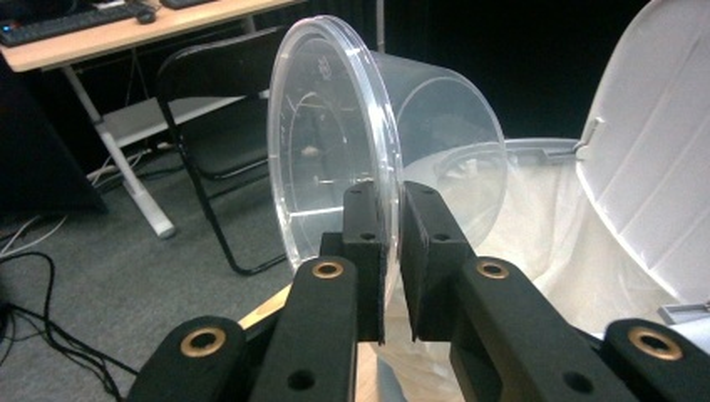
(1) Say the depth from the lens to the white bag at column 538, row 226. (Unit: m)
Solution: 0.3
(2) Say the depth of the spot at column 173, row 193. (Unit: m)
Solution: 1.6
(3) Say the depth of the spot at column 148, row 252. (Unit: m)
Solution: 1.4
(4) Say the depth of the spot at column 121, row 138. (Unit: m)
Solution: 1.5
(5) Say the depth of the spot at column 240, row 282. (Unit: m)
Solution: 1.2
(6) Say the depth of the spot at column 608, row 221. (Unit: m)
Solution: 0.3
